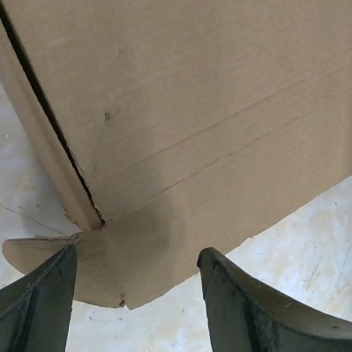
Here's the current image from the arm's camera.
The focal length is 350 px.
quick check: the box at (207, 115) left or right of the tool tip

Right.

How far forward until the jaws are level with the box at (207, 115) in cm?

4.2 centimeters.

